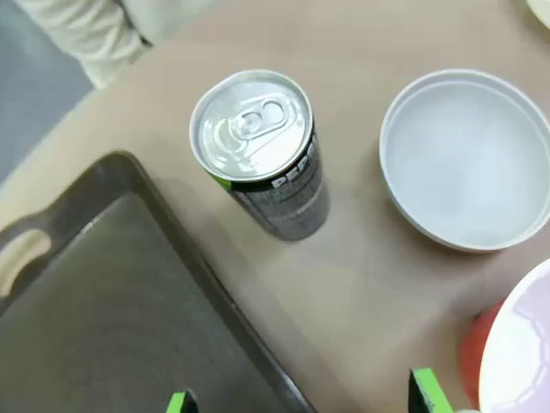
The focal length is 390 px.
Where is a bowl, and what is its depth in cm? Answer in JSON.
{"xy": [472, 162], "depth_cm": 22.6}
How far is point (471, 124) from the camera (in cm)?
22.0
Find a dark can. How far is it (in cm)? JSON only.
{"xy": [254, 140], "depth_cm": 14.4}
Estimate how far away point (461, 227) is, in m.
0.225
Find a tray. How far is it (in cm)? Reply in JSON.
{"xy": [64, 368], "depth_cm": 25.6}
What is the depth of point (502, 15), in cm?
25.9
